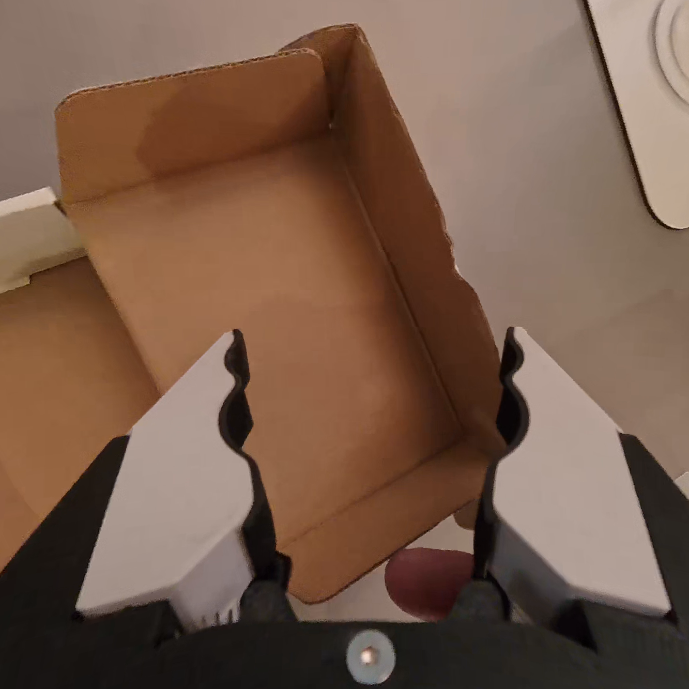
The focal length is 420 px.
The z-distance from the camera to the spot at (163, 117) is 13.1 cm.
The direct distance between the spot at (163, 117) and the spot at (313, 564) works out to 15.4 cm.
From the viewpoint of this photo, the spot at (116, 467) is 8.1 cm away.
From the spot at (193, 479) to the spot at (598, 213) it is 29.6 cm.
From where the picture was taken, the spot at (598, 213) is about 26.8 cm away.
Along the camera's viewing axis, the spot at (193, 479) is 7.7 cm out.
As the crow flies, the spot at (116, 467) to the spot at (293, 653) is 5.1 cm.
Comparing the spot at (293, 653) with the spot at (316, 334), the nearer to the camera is the spot at (293, 653).
